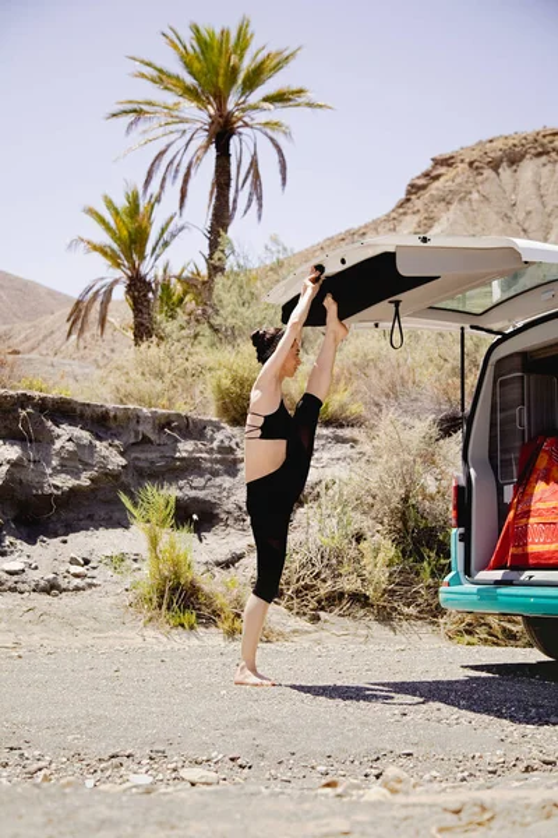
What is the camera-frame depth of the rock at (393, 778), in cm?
372.8
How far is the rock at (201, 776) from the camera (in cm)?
378.3
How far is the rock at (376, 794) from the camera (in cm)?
343.3
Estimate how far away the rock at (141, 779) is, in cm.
370.5
